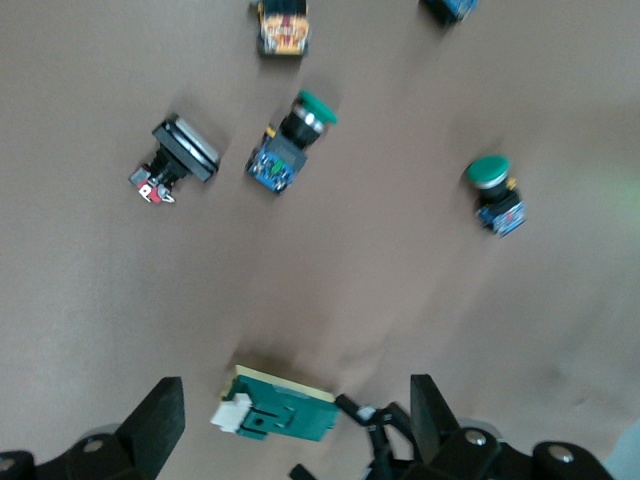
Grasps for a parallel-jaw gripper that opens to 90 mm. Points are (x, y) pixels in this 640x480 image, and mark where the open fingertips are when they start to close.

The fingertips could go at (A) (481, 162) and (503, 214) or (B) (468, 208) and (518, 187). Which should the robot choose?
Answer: B

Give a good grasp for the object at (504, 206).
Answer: [[468, 208], [518, 175]]

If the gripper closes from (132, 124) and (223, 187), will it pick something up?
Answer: Yes

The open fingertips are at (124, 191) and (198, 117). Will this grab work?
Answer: Yes

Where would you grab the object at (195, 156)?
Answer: [[135, 130], [202, 194]]

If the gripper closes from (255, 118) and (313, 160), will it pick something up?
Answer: Yes

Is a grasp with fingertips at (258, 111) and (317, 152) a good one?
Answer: Yes

